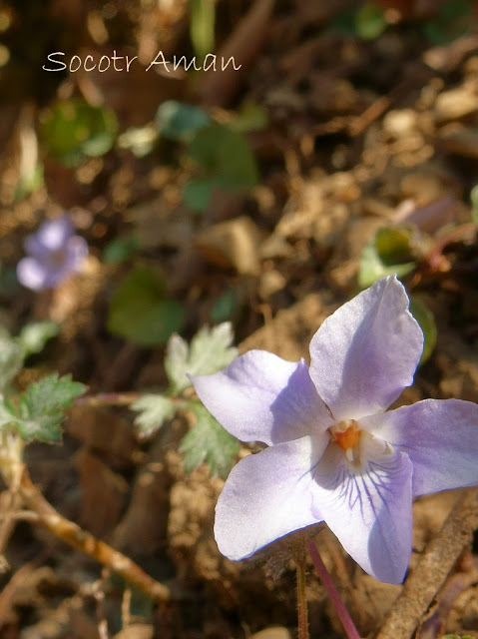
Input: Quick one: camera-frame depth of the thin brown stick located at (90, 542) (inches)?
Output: 4.4
